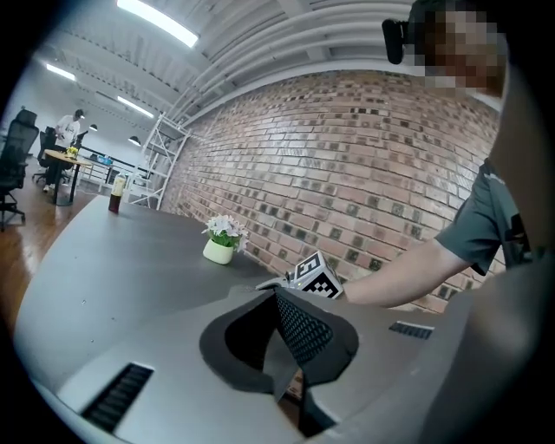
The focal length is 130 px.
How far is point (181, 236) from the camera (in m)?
0.596
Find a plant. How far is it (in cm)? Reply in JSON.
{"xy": [224, 230], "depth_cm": 49.8}
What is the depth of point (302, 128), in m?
0.718
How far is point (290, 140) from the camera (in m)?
0.742
